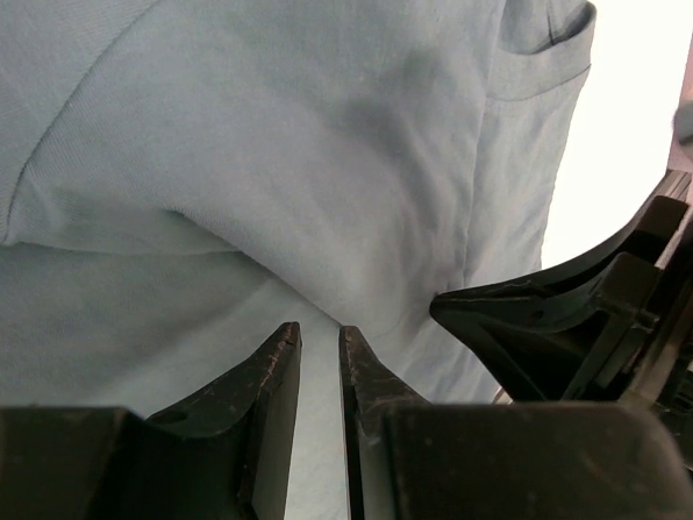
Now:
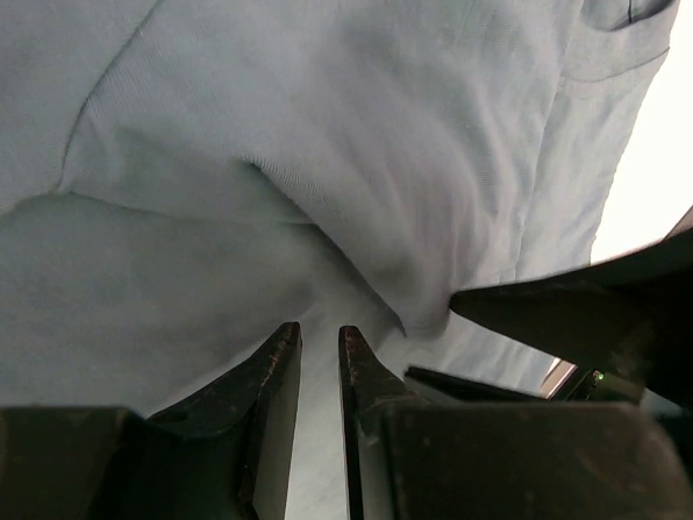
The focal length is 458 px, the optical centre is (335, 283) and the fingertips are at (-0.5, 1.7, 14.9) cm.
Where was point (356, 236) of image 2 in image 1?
[285, 263]
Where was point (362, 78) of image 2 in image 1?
[286, 120]
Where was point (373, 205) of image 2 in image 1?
[300, 234]
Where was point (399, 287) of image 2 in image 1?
[342, 303]
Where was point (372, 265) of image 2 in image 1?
[306, 286]
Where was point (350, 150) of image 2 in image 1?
[273, 187]
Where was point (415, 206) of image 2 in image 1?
[347, 229]
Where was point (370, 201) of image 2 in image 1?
[296, 231]
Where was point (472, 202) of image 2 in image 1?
[410, 219]
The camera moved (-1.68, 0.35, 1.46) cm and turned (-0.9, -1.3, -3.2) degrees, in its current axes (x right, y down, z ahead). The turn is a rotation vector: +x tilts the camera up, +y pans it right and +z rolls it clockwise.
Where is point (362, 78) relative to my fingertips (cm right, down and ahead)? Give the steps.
Match in image 1: (286, 120)
Lens distortion: small
Corrected for the turn = (286, 120) rotated by (0.9, 1.3, 3.2) degrees = (306, 110)
Parallax in x = 306 − 362 = -56 px
Pixels from centre = 306 − 335 = -29 px
Depth = (focal length × move right − pixels from centre × move ahead) ÷ parallax = (458 × (-1.68) − (-29) × 1.46) ÷ (-56) = (-769.44 − (-42.34)) ÷ (-56) = -727.1 ÷ (-56) = 13.0 cm
Right of the camera = (x − centre x) × depth ÷ focal length = (362 − 335) × 13.0 ÷ 458 = 0.8 cm
Down from the camera = (y − centre y) × depth ÷ focal length = (78 − 283) × 13.0 ÷ 458 = -5.8 cm
Offset = (right, down, depth) − fingertips = (0.8, -5.8, 13.0) − (-0.5, 1.7, 14.9) = (1.3, -7.5, -1.9) cm
If I closed now, would that point be between the fingertips? no
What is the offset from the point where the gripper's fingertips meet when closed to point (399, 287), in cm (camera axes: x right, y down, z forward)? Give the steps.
Match in image 1: (342, 303)
Lens distortion: small
Corrected for the turn = (342, 303) rotated by (0.9, 1.3, 3.2) degrees = (351, 296)
Parallax in x = 351 − 399 = -48 px
Pixels from centre = 351 − 335 = 16 px
Depth = (focal length × move right − pixels from centre × move ahead) ÷ parallax = (458 × (-1.68) − 16 × 1.46) ÷ (-48) = (-769.44 − 23.36) ÷ (-48) = -792.8 ÷ (-48) = 16.5 cm
Right of the camera = (x − centre x) × depth ÷ focal length = (399 − 335) × 16.5 ÷ 458 = 2.3 cm
Down from the camera = (y − centre y) × depth ÷ focal length = (287 − 283) × 16.5 ÷ 458 = 0.1 cm
Offset = (right, down, depth) − fingertips = (2.3, 0.1, 16.5) − (-0.5, 1.7, 14.9) = (2.8, -1.6, 1.6) cm
If I closed now, would that point be between the fingertips? no
